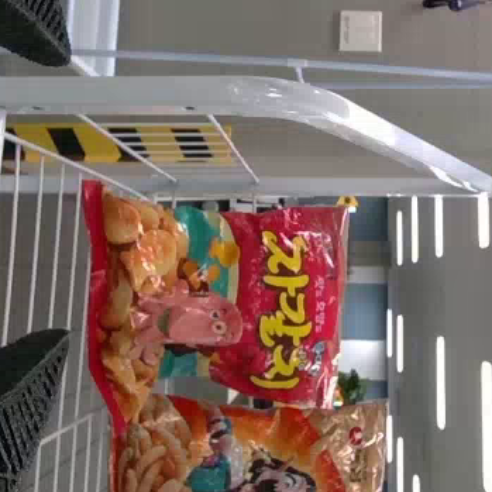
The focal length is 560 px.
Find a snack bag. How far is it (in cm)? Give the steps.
Position in the image: (198, 470)
Edges: (110, 466), (382, 474)
Size in pixels = √((382 - 110)² + (474 - 466)²) = 272 px
Physical size ≈ 20.9 cm
Depth = focal length × physical size / size in pixels = 560 × 20.9 / 272 = 43.0 cm
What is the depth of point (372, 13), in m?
1.571
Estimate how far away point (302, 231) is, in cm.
44.8
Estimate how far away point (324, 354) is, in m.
0.442
